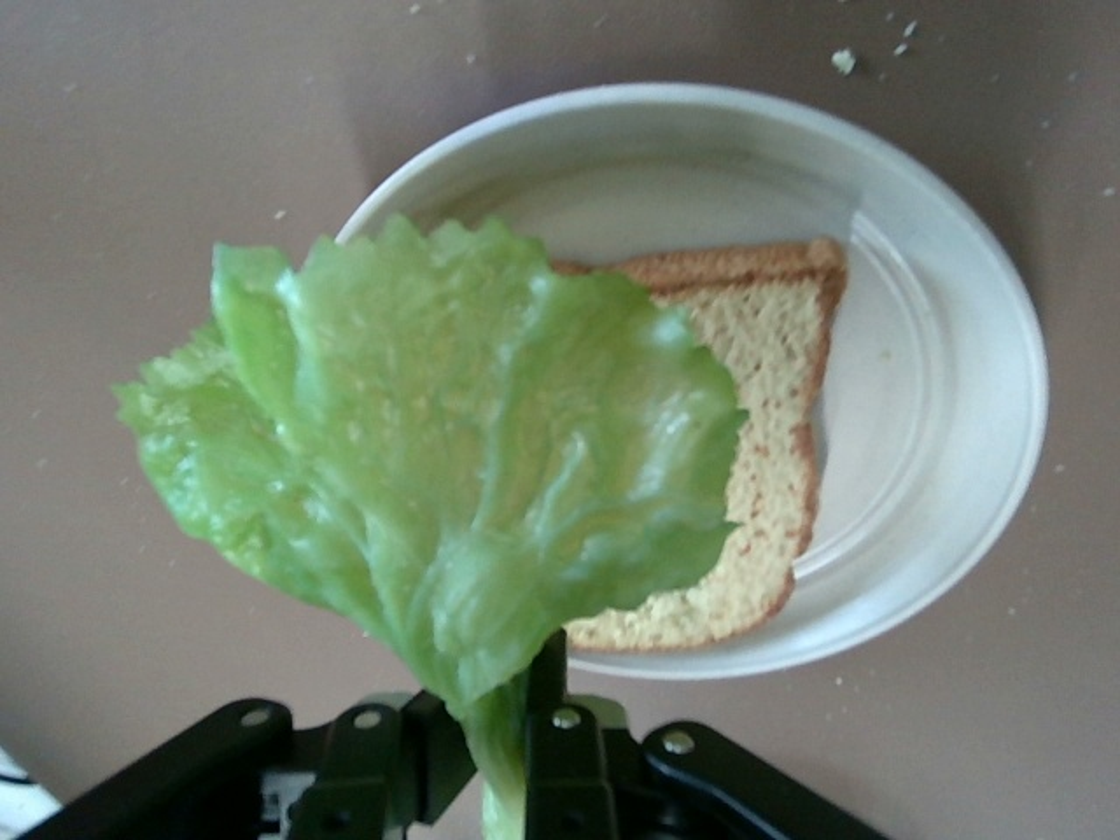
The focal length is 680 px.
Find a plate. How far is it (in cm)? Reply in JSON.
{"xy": [616, 170], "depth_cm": 16.1}
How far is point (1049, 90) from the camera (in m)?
0.14
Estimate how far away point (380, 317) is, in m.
0.12
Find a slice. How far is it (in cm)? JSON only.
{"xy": [763, 301], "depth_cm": 16.2}
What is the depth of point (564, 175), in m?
0.16
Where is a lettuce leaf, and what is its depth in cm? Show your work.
Position in the image: (461, 445)
Edge pixels: (214, 306), (632, 606)
Span in pixels = √((632 − 214)² + (606 − 306)²) = 515 px
Actual span ≈ 8.9 cm
Distance from the camera = focal length × actual span / span in pixels = 680 × 8.9 / 515 = 11.8 cm
